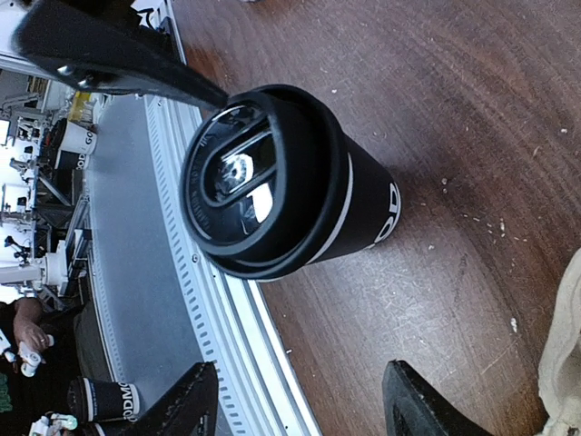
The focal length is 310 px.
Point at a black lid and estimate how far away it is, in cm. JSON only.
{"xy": [252, 177], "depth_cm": 11.5}
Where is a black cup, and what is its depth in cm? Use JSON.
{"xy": [95, 401], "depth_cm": 37.9}
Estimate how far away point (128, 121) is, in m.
0.55
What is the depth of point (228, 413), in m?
0.30
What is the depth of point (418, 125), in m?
0.20
